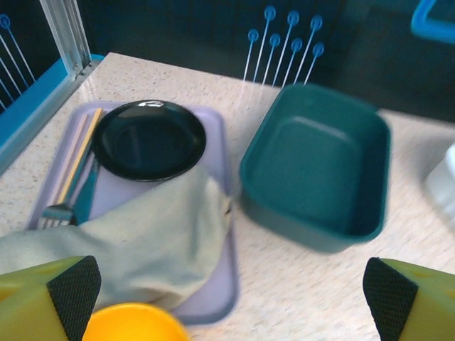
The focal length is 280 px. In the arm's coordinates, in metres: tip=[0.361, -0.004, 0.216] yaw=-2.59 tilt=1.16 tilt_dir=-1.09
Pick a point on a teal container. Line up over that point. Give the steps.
Teal container: pixel (315, 163)
Spot straight below the gripper: below the picture
Gap right in the picture ≈ 0.155 m
Gap up in the picture ≈ 0.237 m
Picture right, in the arm's axes = (cos(yaw), sin(yaw)) = (cos(-2.59), sin(-2.59)) = (-0.852, -0.524)
Picture up, in the arm's axes = (-sin(yaw), cos(yaw)) = (0.524, -0.852)
Move = gap right × picture right + gap up × picture up = 0.155 × (-0.852, -0.524) + 0.237 × (0.524, -0.852) = (-0.008, -0.283) m
New position = tip + move = (0.361, -0.004) + (-0.008, -0.283) = (0.353, -0.287) m
Length of the move = √((-0.008)² + (-0.283)²) = 0.283 m
Lined up before the move (within 0.02 m)? 0.283 ≥ 0.02, so no
